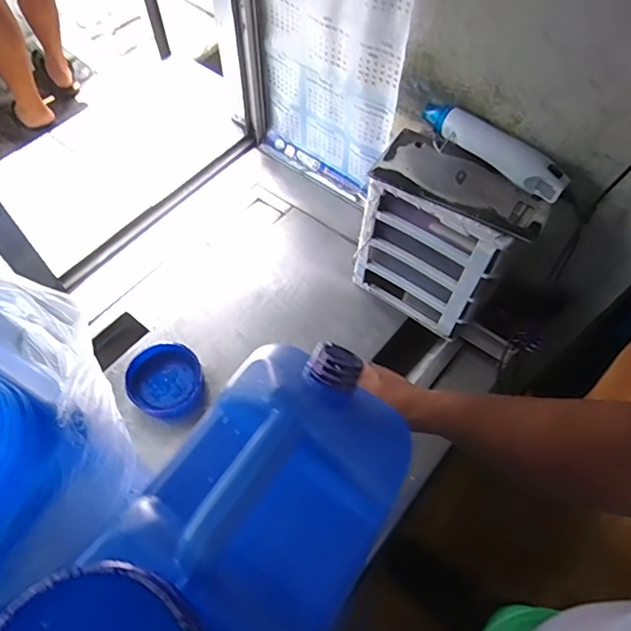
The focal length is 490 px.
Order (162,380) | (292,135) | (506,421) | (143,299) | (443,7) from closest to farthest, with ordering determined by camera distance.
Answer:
(506,421) → (443,7) → (162,380) → (143,299) → (292,135)

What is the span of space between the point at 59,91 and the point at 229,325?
132.8 centimetres

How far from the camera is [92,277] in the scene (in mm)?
901

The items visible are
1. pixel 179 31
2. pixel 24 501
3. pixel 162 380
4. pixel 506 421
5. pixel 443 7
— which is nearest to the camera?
pixel 24 501

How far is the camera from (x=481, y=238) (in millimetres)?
642

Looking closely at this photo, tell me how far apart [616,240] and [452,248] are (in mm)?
212

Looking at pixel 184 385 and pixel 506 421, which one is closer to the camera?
pixel 506 421

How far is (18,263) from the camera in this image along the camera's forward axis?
0.77 meters

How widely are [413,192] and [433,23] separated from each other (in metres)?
0.21

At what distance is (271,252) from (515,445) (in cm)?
60.3

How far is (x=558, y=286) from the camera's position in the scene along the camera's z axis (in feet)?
2.57

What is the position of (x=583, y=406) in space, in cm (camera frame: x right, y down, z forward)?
(22.6, 7.7, 41.8)

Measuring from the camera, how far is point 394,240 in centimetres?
76.1

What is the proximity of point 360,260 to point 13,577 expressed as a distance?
0.63 metres

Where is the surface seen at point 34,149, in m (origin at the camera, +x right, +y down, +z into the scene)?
(-0.600, -0.353, 1.044)

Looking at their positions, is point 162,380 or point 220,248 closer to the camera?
point 162,380

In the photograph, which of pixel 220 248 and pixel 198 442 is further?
pixel 220 248

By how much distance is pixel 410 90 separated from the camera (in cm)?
72.8

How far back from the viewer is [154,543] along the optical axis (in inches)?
12.89

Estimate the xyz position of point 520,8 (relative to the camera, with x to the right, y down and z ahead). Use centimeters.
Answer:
(22.2, -33.3, 55.0)

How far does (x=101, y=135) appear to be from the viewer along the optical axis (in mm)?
1097

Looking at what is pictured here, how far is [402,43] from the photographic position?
2.409 feet

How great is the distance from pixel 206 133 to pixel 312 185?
0.29 m
